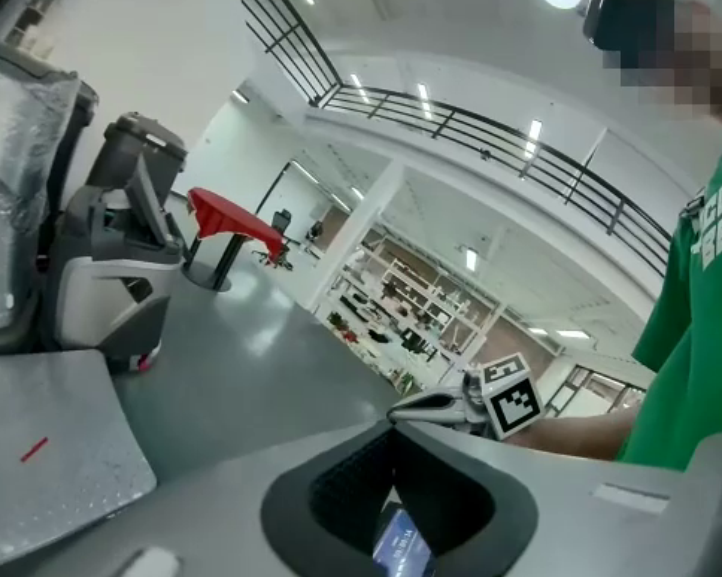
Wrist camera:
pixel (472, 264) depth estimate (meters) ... 4.19
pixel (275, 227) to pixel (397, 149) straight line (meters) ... 3.27
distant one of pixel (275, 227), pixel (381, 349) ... pixel (275, 227)
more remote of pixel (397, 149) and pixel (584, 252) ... pixel (397, 149)
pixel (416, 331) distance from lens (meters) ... 2.53
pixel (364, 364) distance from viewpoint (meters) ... 2.79
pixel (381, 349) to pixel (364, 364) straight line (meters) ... 0.45
